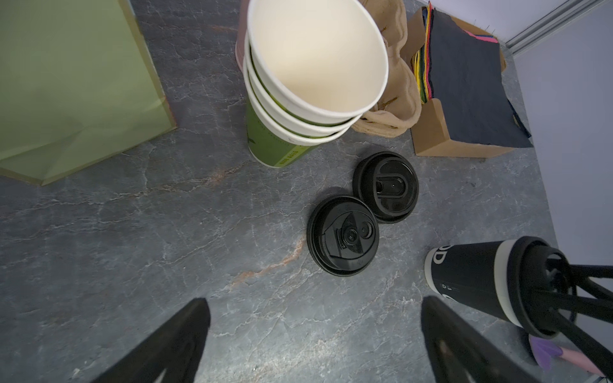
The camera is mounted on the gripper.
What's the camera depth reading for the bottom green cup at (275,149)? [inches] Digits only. 7.2
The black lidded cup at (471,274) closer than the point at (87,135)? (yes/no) No.
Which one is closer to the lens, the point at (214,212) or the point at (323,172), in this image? point at (214,212)
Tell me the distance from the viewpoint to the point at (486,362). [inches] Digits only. 2.4
